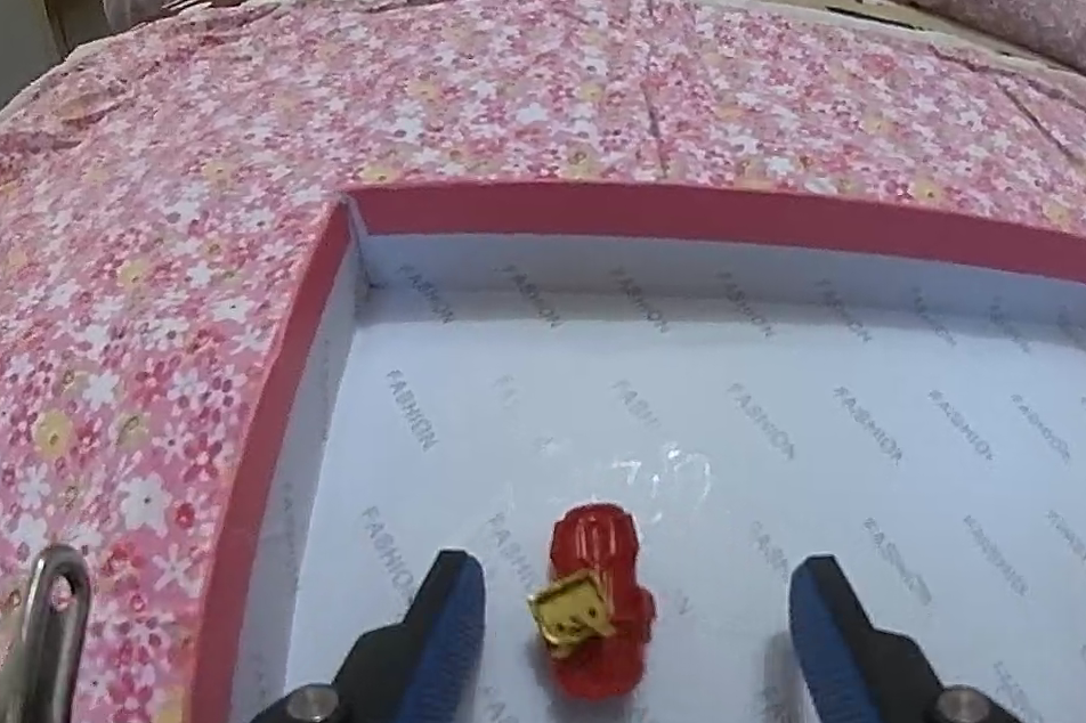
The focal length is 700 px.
Hey, how wide's the red toy, in mm? Reply in plain English.

Looks like 20 mm.

Compute the depth of the flowered bedspread at 112,245 in camera coordinates. Give it in mm. Reply in plain English.

Around 181 mm.

